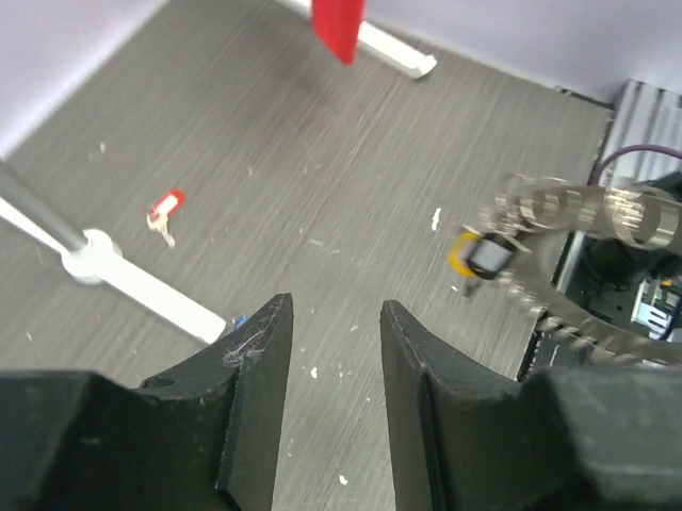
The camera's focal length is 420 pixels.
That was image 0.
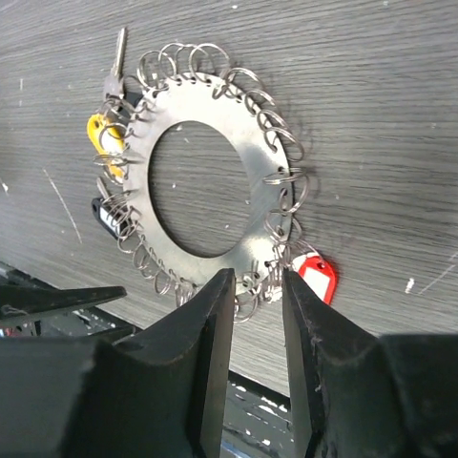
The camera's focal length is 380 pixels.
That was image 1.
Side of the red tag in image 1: right.
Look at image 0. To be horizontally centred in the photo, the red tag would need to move right.
